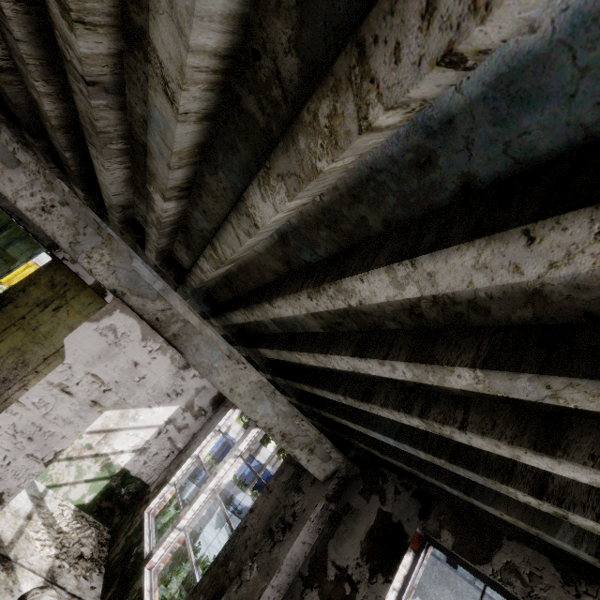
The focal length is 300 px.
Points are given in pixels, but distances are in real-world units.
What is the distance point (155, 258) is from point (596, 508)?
3797 millimetres

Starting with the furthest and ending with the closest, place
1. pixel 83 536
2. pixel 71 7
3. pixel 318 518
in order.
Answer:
pixel 83 536
pixel 318 518
pixel 71 7

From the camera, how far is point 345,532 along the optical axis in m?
3.29

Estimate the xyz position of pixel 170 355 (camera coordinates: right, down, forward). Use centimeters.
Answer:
(-128, 55, 296)

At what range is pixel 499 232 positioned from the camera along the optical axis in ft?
2.30

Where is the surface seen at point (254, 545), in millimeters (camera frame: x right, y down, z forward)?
(-612, 3301, 4039)

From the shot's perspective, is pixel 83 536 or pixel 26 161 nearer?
pixel 26 161

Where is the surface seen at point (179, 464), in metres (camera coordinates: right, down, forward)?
(-3.13, 4.28, 7.80)

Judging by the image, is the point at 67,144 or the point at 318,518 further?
the point at 318,518

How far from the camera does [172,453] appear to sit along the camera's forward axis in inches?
330

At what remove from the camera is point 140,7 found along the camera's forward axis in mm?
1124

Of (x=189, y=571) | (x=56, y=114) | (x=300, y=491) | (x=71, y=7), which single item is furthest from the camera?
(x=189, y=571)

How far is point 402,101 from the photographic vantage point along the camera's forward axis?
65 cm

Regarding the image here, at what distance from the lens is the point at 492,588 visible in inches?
90.0

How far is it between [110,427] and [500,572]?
8.59 meters

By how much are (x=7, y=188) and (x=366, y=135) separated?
11.0 ft

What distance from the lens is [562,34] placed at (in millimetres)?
543

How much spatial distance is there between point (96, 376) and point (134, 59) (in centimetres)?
244

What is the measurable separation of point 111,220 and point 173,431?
276 inches

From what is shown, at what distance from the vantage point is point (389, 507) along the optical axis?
3.17 meters

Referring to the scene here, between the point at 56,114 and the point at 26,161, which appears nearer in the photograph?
the point at 56,114

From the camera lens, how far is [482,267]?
2.61 feet

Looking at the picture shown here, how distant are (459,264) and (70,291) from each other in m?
9.67
